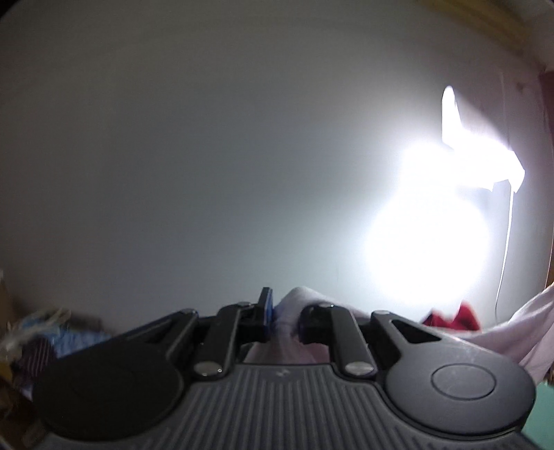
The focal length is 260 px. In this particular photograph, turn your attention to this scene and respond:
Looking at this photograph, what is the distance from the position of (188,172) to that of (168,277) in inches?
12.86

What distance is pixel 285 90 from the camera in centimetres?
69.2

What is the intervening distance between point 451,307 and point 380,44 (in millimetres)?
1037

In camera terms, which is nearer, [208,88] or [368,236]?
[208,88]

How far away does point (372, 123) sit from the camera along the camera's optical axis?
739 mm

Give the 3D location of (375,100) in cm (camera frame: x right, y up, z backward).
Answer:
(28.7, 43.1, -72.8)

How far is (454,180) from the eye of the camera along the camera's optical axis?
0.80m

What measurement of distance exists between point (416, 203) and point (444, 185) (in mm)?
145

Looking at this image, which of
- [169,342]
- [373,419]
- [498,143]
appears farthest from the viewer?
[498,143]

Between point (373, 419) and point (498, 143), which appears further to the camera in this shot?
point (498, 143)

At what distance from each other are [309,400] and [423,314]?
0.99m

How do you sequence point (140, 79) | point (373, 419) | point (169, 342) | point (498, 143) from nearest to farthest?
point (373, 419), point (169, 342), point (498, 143), point (140, 79)

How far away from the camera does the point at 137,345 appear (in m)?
0.06

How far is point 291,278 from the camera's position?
78.6 centimetres

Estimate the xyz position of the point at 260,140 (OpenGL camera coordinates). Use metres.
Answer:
(-0.076, 0.270, -0.711)

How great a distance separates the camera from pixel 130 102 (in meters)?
0.63

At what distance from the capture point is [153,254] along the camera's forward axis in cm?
72.6

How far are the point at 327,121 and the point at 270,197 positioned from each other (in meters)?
0.29

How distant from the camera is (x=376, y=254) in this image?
802 millimetres

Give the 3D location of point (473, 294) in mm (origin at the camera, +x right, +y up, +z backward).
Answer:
(792, -257, -872)

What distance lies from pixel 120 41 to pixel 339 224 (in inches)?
39.27

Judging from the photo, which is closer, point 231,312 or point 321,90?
point 231,312

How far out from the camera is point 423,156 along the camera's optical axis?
2.537ft
